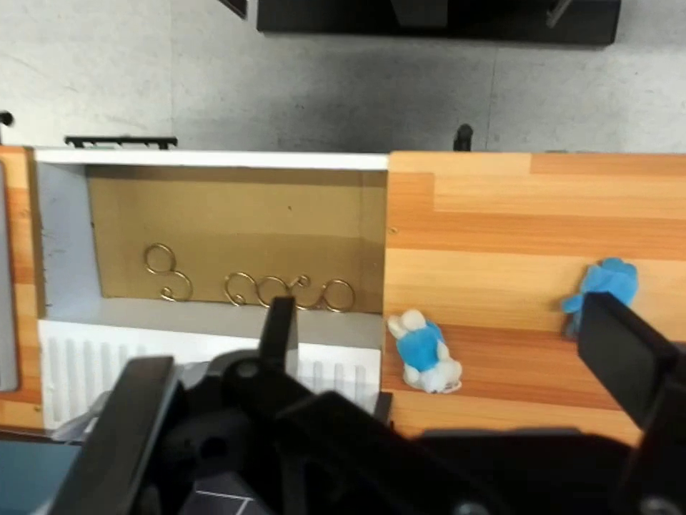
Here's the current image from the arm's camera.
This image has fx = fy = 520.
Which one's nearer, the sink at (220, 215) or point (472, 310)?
Point (472, 310).
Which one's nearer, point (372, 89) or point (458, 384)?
Point (458, 384).
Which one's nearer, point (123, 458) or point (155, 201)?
Point (123, 458).
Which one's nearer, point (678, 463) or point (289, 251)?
Point (678, 463).
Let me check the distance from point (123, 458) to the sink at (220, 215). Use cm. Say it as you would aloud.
Forty-nine centimetres.
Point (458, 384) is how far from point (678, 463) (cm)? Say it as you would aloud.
Thirty-four centimetres.
